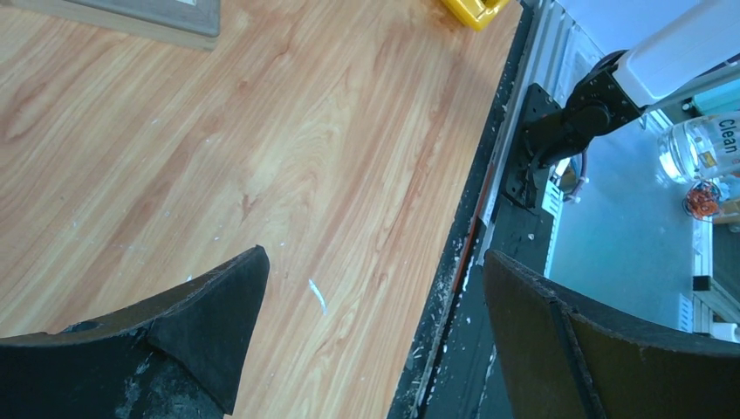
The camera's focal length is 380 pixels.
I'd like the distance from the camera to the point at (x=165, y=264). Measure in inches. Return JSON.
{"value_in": 11.1}
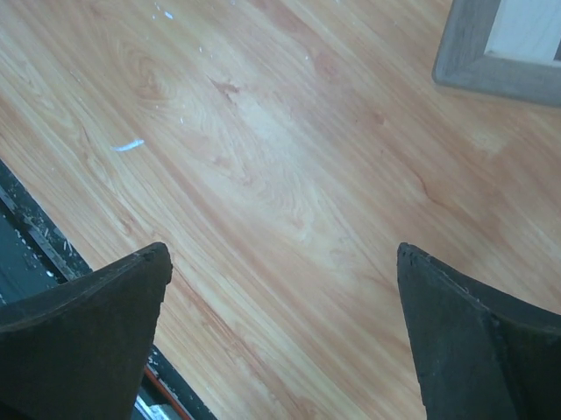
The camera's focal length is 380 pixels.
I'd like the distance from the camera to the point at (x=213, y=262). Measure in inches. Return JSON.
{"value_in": 11.7}
